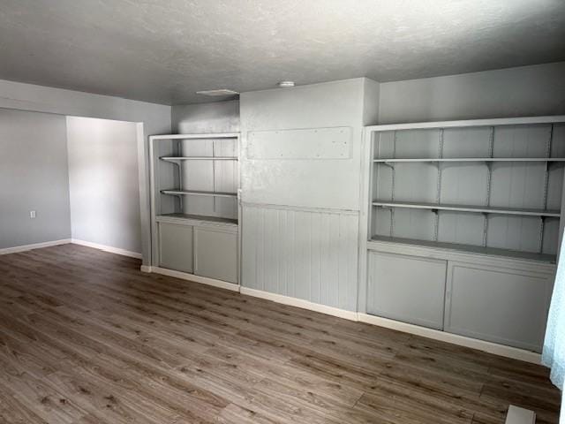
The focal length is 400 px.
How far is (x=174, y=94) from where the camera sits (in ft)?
16.0

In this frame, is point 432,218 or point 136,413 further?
point 432,218

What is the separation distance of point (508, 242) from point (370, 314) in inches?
57.0

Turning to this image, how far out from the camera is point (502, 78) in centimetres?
351

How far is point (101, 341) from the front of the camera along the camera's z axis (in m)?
3.53

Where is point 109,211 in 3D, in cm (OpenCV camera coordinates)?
(-304, -1, 696)

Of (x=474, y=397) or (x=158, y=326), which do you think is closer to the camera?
(x=474, y=397)

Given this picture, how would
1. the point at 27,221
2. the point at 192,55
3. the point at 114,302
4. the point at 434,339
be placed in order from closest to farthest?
the point at 192,55
the point at 434,339
the point at 114,302
the point at 27,221

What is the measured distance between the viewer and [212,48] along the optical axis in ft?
9.53

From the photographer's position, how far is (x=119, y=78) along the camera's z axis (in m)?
3.92

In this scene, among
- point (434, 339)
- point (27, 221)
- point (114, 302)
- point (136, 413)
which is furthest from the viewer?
point (27, 221)

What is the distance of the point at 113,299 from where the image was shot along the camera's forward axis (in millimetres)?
4613

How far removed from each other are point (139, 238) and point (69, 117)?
9.11 ft

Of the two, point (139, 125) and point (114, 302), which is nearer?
point (114, 302)

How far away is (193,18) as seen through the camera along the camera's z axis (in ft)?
7.65

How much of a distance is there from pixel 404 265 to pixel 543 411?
152 centimetres

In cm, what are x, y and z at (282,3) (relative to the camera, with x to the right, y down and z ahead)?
(0, -110, 210)

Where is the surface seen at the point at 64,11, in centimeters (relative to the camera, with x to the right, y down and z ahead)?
(-124, -113, 225)

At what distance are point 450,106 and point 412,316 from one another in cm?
203

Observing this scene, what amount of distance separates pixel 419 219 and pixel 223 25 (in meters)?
2.63

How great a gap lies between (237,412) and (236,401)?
127 millimetres

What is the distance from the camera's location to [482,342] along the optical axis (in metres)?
3.43

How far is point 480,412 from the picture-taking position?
2.59 m
